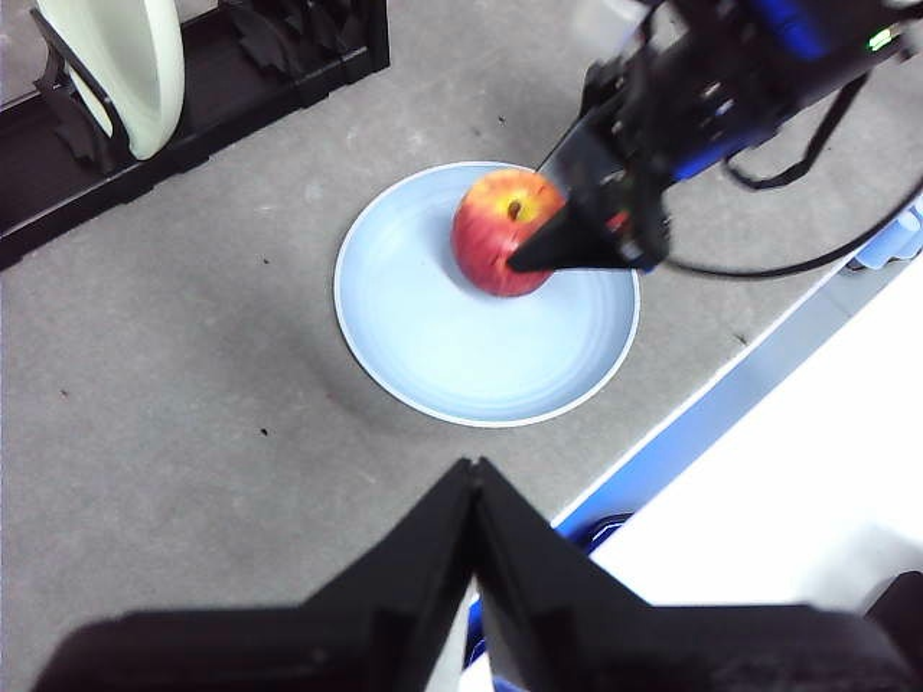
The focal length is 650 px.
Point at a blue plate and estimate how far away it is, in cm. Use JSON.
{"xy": [434, 348], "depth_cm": 42.4}
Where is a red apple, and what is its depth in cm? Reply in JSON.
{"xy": [498, 238], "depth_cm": 40.1}
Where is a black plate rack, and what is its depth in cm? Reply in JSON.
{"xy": [218, 74], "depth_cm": 50.9}
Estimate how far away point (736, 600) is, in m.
0.372
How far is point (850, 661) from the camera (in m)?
0.051
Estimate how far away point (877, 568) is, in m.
0.381
